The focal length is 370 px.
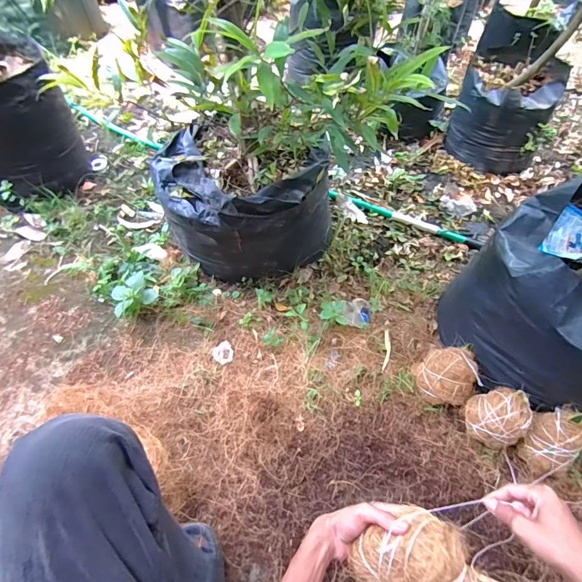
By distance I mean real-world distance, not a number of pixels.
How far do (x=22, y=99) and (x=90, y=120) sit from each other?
0.469 m

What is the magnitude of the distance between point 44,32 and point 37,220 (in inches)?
48.43

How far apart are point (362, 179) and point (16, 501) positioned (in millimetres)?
1089

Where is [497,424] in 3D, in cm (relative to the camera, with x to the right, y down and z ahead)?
(33.8, 21.8, 60.1)

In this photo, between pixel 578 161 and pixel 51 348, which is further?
pixel 578 161

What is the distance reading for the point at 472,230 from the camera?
1007 millimetres

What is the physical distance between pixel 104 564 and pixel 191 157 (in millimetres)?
736

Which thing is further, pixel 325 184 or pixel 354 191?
pixel 354 191

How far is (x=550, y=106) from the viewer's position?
1008mm

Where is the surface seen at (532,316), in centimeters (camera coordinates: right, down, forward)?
(35.6, 3.8, 54.2)

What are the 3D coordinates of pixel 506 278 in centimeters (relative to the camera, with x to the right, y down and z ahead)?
(33.4, -1.9, 57.1)

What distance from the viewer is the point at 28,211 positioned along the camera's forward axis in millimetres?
1022

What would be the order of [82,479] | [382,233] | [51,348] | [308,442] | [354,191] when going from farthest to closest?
[354,191], [382,233], [51,348], [308,442], [82,479]

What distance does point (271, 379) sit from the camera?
0.703 meters

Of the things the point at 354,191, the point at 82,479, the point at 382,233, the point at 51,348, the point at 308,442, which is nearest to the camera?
the point at 82,479

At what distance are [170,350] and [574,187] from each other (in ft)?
2.600

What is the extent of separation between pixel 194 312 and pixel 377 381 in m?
0.405

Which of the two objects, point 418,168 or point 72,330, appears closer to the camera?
point 72,330

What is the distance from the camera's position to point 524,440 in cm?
61.9

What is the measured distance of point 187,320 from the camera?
2.584 feet

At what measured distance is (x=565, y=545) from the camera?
14.65 inches

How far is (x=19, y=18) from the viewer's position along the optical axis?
1579mm

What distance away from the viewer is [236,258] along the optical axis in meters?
0.792
